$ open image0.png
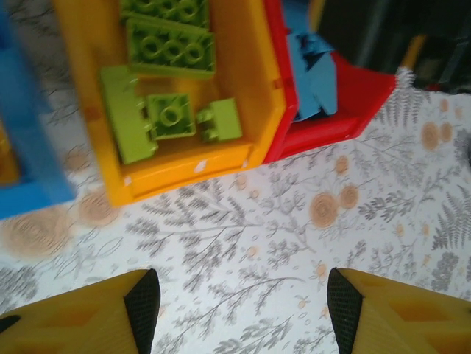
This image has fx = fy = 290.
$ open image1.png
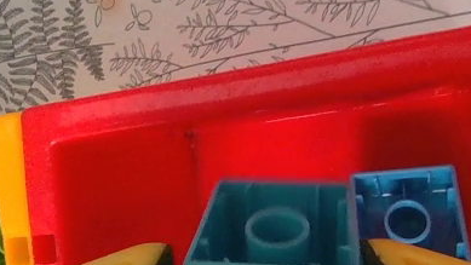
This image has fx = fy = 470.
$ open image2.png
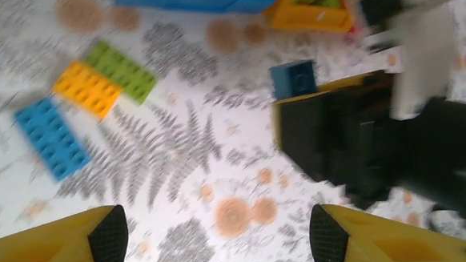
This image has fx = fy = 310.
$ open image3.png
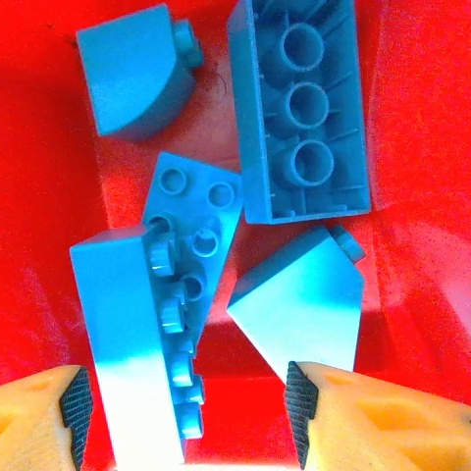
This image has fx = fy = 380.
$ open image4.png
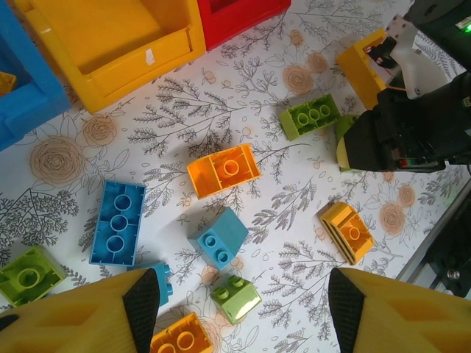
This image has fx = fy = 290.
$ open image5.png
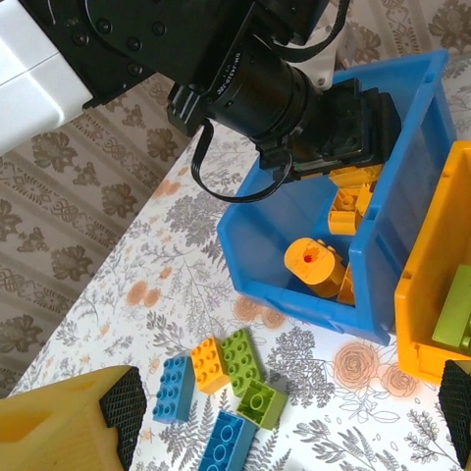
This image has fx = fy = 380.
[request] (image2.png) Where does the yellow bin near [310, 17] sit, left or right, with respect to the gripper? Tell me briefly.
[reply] The yellow bin near [310, 17]? right.
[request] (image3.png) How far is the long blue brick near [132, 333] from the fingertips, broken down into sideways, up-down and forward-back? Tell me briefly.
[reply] 1.5 centimetres to the left, 0.6 centimetres up and 1.1 centimetres forward in the hand's frame.
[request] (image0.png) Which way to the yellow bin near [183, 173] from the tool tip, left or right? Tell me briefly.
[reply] From what I can see, left.
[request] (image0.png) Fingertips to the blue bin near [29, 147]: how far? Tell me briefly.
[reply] About 9.7 centimetres straight-line.
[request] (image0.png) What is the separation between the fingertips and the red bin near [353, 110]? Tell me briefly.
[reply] About 23.1 centimetres from the red bin near [353, 110].
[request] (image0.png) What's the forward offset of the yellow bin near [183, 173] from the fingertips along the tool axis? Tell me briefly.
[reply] The yellow bin near [183, 173] is 11.5 centimetres ahead.
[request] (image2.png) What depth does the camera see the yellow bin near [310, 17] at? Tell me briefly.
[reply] Maybe 35.5 centimetres.
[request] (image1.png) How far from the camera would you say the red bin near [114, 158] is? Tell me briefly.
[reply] I'd estimate 13.4 centimetres.
